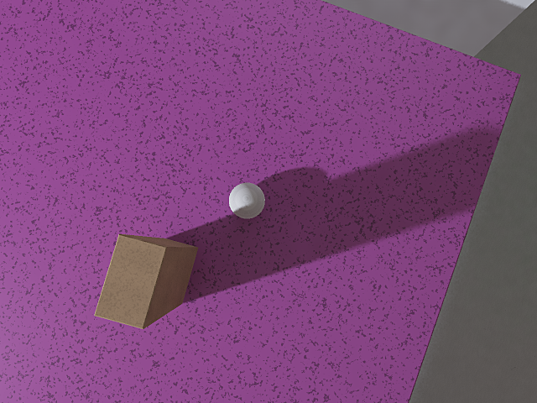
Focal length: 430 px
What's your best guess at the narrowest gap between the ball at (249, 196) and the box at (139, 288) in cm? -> 6cm
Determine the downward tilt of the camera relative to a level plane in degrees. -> 84°
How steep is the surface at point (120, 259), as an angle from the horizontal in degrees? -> 0°
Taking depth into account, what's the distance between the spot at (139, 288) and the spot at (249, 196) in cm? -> 17cm
